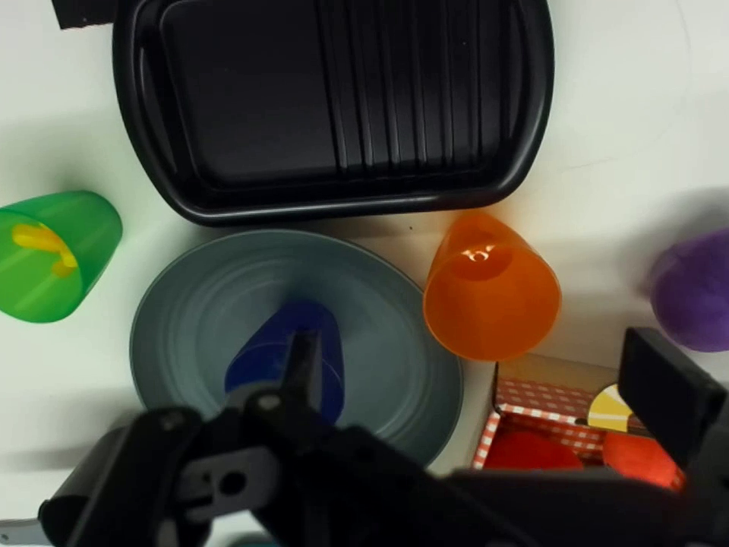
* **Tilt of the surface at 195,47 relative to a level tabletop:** 2°
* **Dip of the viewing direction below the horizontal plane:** 63°
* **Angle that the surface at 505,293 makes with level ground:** 81°
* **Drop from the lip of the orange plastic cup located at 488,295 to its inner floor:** 75 mm
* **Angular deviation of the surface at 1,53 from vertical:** 90°
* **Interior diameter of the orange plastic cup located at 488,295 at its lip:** 68 mm
